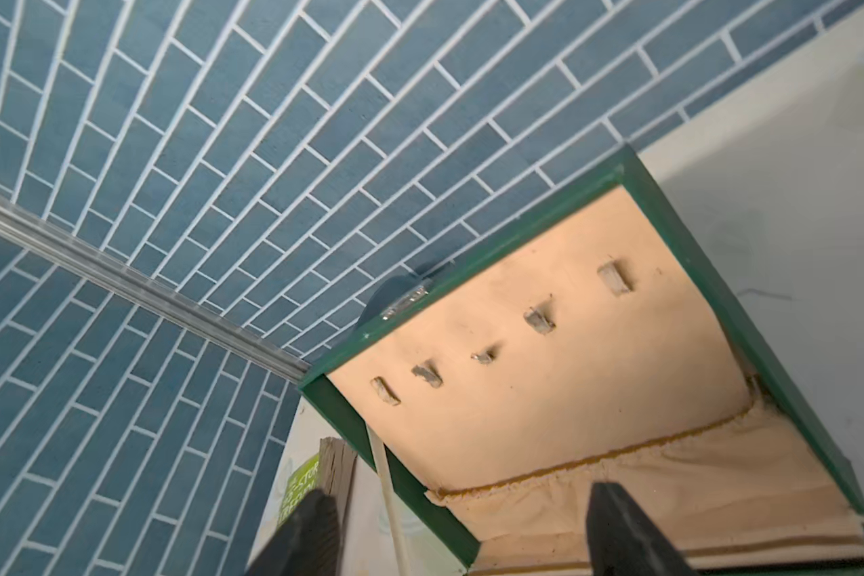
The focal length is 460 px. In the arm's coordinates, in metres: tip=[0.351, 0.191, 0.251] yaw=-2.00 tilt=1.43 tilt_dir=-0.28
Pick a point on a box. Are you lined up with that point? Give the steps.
Box: pixel (577, 359)
Spot straight below the gripper: below the picture
Offset right in the picture ≈ -0.018 m
Offset up in the picture ≈ 0.104 m
Picture right, in the arm's axes = (cos(yaw), sin(yaw)) = (cos(-2.00), sin(-2.00)) = (-0.416, -0.909)
Picture up, in the arm's axes = (-sin(yaw), cos(yaw)) = (0.909, -0.416)
Move = offset right * picture right + offset up * picture up = -0.018 * (-0.416, -0.909) + 0.104 * (0.909, -0.416) = (0.102, -0.027) m
Target = tip + move = (0.351, 0.191) + (0.102, -0.027) = (0.453, 0.164) m
Length of the move = sqrt(0.102^2 + (-0.027)^2) = 0.106 m
Lined up (within 0.02 m)? 0.106 >= 0.02, so no
